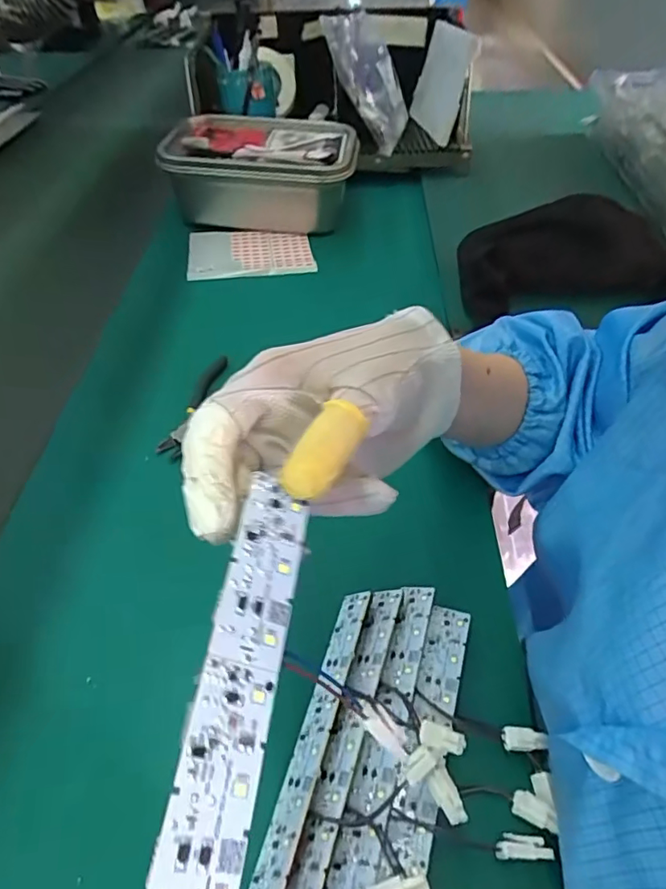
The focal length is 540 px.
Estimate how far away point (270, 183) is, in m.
0.651
